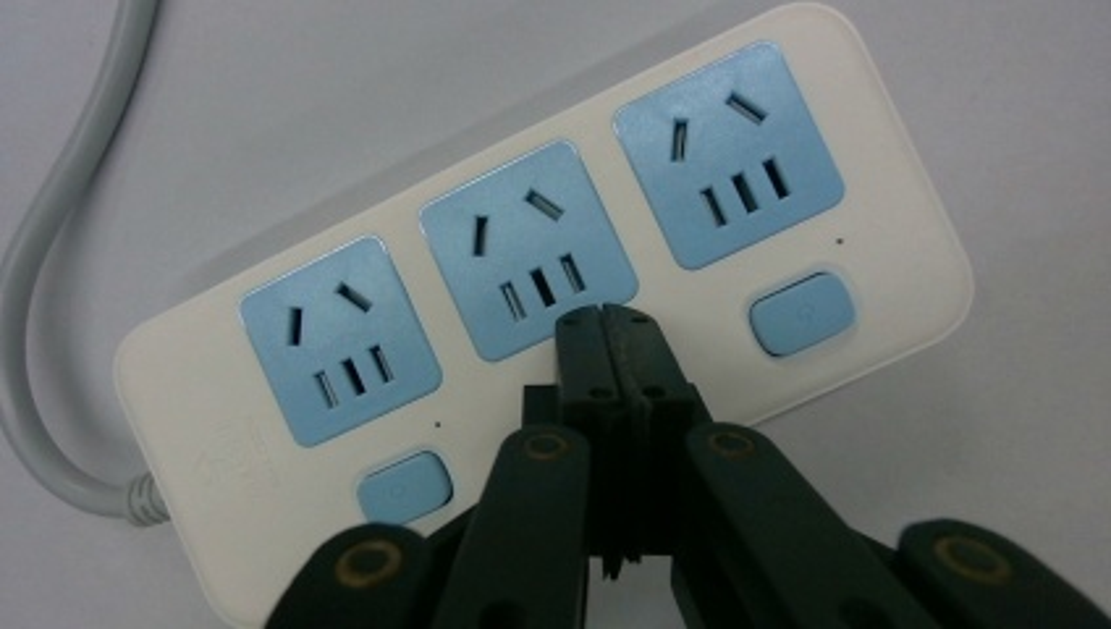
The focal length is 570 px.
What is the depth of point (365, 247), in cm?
11.3
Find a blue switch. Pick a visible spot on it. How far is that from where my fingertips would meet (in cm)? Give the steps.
Where the fingertips would meet: at (604, 352), depth: about 11.4 cm
Blue switch: at (803, 313), depth: about 10.5 cm
Forward = object depth - fingertip depth = 10.5 - 11.4 = -0.9 cm
Right of the fingertips: about 3.6 cm
Down from the fingertips: about -0.8 cm
Straight-line distance = sqrt(forward^2 + right^2 + down^2) = sqrt((-0.9)^2 + 3.6^2 + (-0.8)^2) = 3.8 cm
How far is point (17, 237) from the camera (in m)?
0.14
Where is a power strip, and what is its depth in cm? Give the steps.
Pixel: (719, 203)
Opposite edges: (163, 494), (911, 149)
Size in pixels = sqrt((911 - 163)^2 + (494 - 149)^2) = 824 px
True size: about 16.4 cm
Depth = focal length * true size / size in pixels = 570 * 16.4 / 824 = 11.3 cm
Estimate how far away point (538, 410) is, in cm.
8.6
